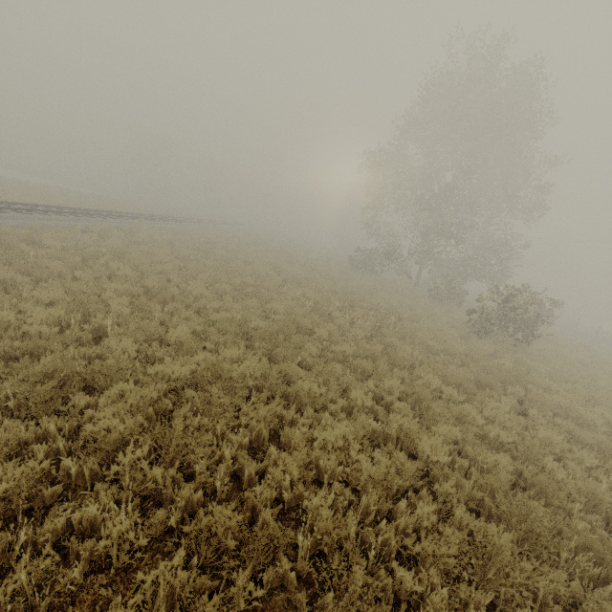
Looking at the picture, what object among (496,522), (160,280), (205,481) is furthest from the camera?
(160,280)

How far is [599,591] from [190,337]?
7.31 m

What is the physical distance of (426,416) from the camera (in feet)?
21.1

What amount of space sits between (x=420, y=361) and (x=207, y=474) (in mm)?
7547

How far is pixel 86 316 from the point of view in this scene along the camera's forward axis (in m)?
7.23

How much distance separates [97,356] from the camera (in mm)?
6117

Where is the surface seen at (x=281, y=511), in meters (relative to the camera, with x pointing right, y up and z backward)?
(-0.32, -2.66, -3.97)

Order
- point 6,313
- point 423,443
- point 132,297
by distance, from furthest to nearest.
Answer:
point 132,297
point 6,313
point 423,443

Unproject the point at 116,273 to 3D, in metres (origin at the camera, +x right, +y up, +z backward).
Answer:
(-6.34, 1.07, -10.22)

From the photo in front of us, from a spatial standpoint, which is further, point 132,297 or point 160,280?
point 160,280

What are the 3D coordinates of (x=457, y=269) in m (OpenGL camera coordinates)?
(14.19, 3.45, -28.66)

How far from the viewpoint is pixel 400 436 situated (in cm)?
573

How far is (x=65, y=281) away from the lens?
344 inches

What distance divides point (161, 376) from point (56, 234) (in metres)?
11.6

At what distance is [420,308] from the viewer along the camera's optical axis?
740 inches

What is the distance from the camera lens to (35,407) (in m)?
4.14

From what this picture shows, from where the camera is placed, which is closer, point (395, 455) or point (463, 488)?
point (463, 488)

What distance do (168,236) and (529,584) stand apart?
23.8 m

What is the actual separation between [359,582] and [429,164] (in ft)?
103

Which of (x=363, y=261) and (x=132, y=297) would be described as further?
(x=363, y=261)

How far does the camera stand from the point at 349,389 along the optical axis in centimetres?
716
